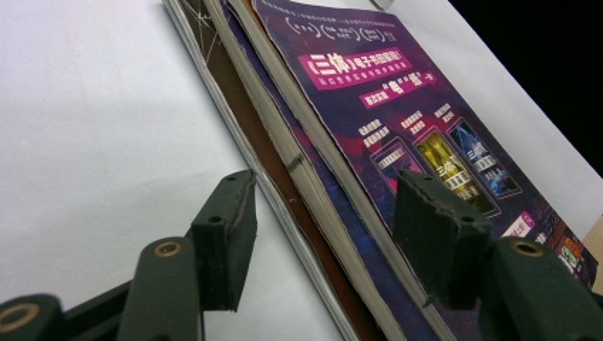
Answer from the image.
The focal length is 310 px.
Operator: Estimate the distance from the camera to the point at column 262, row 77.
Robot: 0.159 meters
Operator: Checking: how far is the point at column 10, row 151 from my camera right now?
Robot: 0.104 meters
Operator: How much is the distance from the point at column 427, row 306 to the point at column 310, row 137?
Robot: 0.089 meters
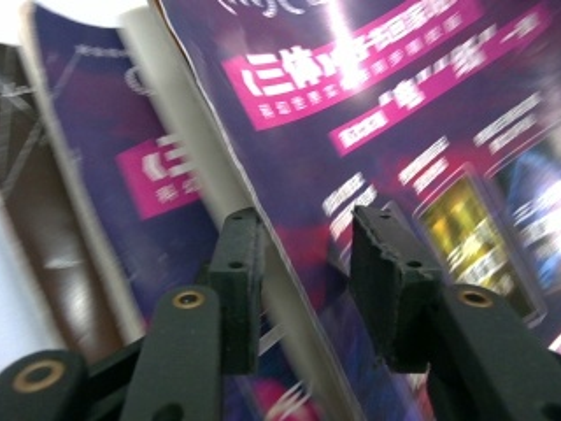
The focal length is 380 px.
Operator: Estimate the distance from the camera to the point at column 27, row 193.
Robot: 0.113 meters
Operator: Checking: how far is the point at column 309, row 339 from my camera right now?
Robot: 0.122 meters
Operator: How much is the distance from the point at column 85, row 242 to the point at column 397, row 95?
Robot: 0.126 meters
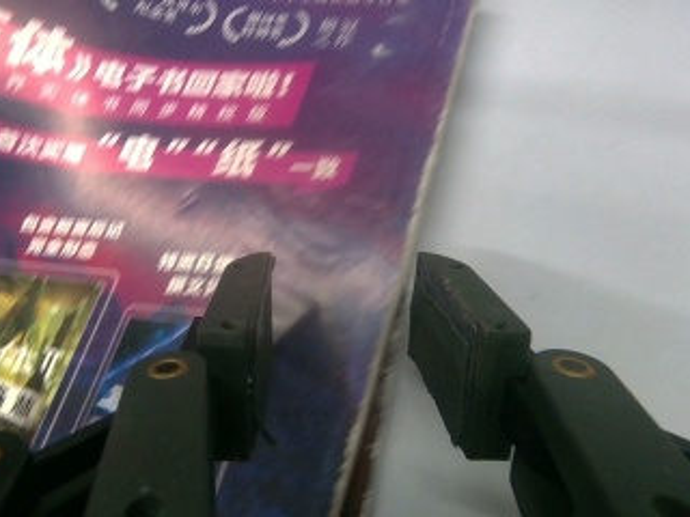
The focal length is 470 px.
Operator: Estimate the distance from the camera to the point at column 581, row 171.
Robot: 0.127 meters
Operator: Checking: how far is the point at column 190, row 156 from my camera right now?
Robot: 0.134 meters
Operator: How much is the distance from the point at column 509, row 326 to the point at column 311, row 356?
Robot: 0.050 meters
